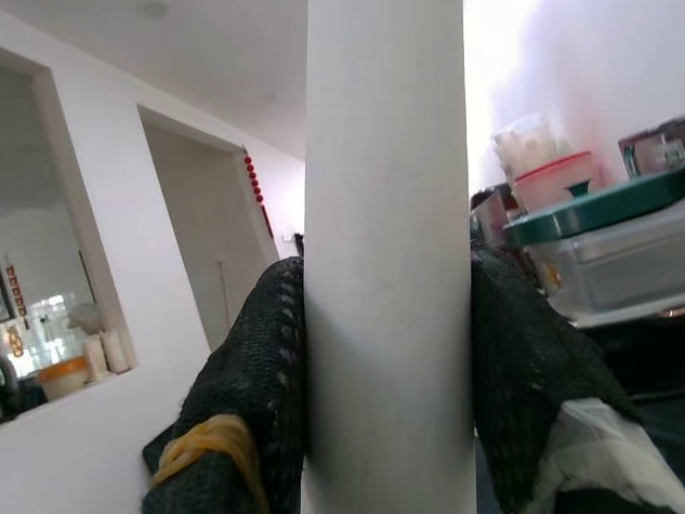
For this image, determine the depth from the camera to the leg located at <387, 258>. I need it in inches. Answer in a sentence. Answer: Relative to the camera, the leg located at <387, 258> sits at a depth of 2.8 inches.
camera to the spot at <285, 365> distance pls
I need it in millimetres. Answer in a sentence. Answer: From the lens, the spot at <285, 365> is about 63 millimetres away.
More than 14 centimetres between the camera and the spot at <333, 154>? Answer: No
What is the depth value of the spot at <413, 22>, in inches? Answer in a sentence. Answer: Looking through the camera, the spot at <413, 22> is about 2.8 inches away.
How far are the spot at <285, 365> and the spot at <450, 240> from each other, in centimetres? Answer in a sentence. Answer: Between the spot at <285, 365> and the spot at <450, 240>, the distance is 3.4 centimetres.
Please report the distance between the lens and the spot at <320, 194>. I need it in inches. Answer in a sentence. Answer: The range from the camera to the spot at <320, 194> is 3.1 inches.
